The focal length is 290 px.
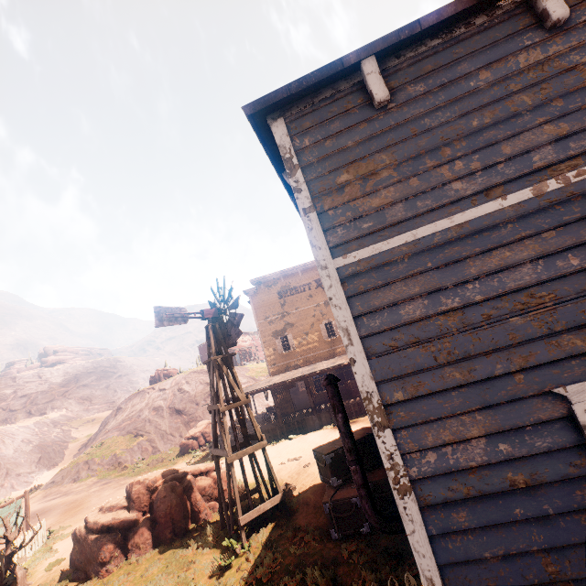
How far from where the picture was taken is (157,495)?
10.2m

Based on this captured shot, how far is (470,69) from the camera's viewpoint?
309cm

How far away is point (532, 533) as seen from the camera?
230cm

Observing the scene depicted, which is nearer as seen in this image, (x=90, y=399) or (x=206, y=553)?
(x=206, y=553)

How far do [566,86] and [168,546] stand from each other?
13881 mm

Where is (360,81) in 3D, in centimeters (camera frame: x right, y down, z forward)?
(78, -245, 339)

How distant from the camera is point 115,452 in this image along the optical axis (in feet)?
94.5

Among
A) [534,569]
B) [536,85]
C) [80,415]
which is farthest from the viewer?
[80,415]

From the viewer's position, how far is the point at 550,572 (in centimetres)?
223

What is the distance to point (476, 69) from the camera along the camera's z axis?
3.07m

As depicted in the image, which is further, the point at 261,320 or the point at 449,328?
the point at 261,320

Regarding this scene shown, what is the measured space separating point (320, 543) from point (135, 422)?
113 ft

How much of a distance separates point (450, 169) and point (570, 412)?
238 cm

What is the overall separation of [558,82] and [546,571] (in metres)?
4.27

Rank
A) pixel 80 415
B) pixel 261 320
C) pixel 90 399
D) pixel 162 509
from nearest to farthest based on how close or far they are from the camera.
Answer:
pixel 162 509, pixel 261 320, pixel 80 415, pixel 90 399

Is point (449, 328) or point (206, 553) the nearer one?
point (449, 328)

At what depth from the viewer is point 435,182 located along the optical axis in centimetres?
297

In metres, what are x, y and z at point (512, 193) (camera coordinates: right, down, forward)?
(2.07, -0.94, 2.77)

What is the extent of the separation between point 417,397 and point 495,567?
4.44ft

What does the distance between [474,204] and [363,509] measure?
11.8 ft

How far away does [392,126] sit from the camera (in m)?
3.21

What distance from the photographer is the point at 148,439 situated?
102 ft

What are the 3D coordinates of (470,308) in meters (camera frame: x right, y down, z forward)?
(1.64, 0.14, 2.71)
